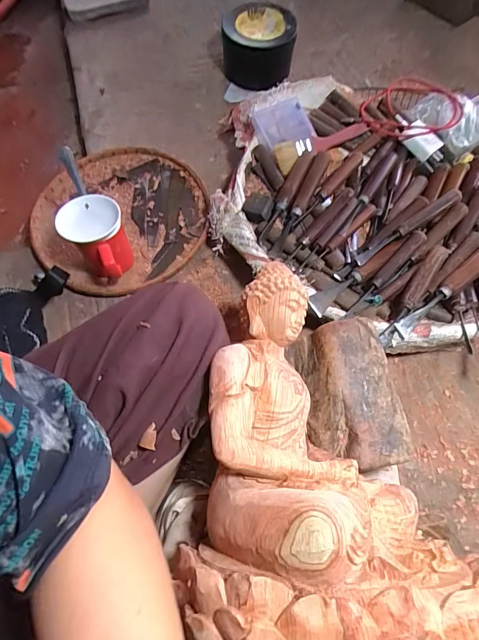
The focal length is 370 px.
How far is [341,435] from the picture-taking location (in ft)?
1.313

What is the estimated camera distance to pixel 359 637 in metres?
0.192

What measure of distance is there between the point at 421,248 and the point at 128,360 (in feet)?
1.407

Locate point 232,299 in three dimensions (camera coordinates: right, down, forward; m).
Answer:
(-0.011, -0.032, 0.572)

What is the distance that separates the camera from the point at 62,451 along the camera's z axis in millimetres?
222

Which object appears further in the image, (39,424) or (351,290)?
(351,290)

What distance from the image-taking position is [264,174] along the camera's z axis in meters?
0.624

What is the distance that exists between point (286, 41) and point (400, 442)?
33.27 inches

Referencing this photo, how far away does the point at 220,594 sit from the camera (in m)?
0.225

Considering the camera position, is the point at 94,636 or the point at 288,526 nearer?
the point at 94,636

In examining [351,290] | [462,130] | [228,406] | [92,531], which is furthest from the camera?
[462,130]

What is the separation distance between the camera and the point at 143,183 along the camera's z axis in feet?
2.300

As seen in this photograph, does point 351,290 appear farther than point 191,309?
Yes

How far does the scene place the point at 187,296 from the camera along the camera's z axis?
348mm

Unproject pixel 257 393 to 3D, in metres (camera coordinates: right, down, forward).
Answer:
(0.017, 0.066, 0.330)

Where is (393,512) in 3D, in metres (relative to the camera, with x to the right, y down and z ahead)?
(0.133, 0.165, 0.317)

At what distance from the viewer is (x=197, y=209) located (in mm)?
663

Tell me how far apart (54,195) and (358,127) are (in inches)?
22.21

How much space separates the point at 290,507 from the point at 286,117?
0.654m

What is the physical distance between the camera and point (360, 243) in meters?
0.581

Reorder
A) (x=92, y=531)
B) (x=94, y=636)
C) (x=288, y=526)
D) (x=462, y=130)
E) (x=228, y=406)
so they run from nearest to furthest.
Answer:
(x=94, y=636), (x=92, y=531), (x=288, y=526), (x=228, y=406), (x=462, y=130)

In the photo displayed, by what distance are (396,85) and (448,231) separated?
36.4 cm

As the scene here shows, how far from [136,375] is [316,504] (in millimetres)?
180
